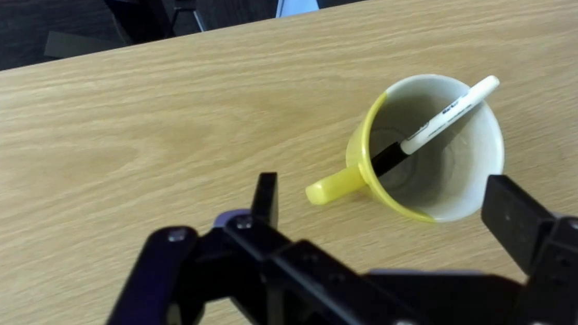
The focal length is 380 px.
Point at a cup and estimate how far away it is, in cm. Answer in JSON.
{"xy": [470, 174], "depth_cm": 28.1}
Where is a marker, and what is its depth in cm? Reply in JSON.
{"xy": [442, 120], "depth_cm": 27.3}
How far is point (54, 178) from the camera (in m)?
0.305
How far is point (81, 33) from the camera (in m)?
1.101
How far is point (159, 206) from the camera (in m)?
0.316
